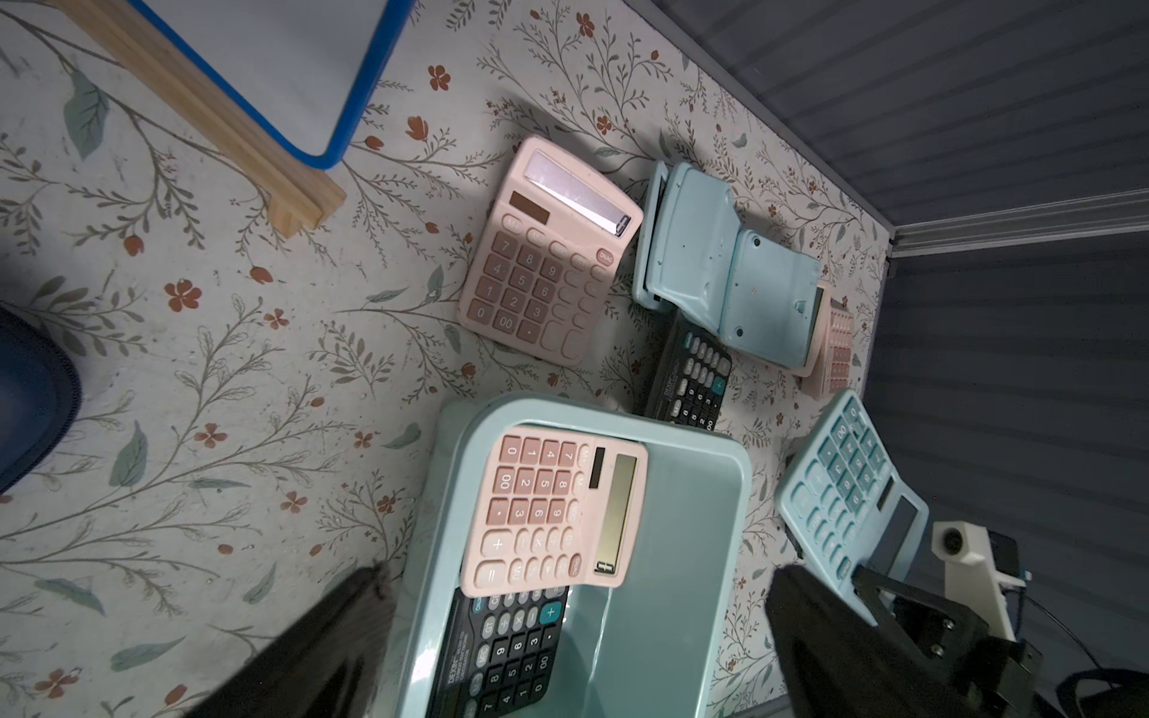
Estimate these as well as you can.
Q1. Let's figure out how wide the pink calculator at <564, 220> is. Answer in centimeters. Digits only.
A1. 11.6

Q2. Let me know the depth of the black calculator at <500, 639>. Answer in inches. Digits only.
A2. 12.9

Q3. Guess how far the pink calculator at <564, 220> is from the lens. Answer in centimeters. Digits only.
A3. 32.6

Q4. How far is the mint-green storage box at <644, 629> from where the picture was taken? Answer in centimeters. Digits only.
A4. 32.7

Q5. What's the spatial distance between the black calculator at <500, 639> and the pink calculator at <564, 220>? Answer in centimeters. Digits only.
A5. 32.2

